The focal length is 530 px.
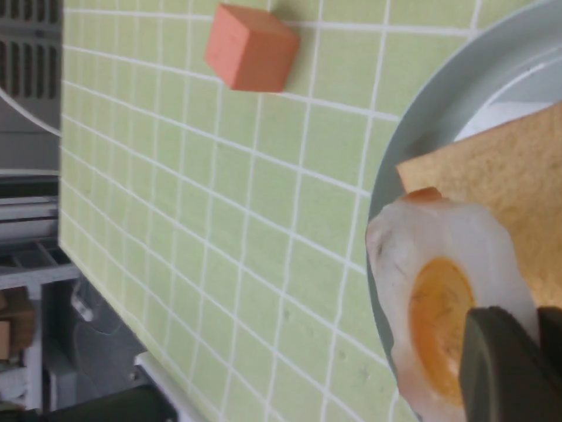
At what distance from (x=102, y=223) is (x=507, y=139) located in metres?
0.476

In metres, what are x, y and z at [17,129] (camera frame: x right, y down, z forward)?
(-0.411, -0.127, 0.860)

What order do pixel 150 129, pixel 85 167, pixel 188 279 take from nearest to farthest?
pixel 188 279
pixel 150 129
pixel 85 167

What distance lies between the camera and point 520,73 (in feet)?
0.637

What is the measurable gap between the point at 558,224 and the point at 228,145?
0.786ft

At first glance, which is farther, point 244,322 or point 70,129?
point 70,129

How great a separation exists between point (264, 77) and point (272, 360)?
0.575 feet

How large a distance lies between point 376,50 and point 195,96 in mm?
179

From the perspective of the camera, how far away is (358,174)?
269 mm

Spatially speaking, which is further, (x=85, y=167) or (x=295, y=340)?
(x=85, y=167)

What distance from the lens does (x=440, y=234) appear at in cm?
13.3

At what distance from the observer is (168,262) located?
0.452 meters

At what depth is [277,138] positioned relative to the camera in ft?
1.054

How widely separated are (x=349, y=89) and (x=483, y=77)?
0.269 feet

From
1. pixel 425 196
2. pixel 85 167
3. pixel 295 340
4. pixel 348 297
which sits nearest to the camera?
pixel 425 196

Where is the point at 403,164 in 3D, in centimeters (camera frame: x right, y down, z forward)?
(5.1, -1.9, 21.8)

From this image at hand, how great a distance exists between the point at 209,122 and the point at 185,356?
19.2 cm

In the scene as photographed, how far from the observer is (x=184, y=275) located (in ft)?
1.415

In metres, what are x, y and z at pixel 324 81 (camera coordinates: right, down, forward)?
(0.023, -0.069, 0.286)

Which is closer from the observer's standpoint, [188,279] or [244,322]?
[244,322]

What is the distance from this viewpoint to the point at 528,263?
0.177 m

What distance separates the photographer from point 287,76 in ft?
1.019

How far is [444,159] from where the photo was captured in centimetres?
20.3
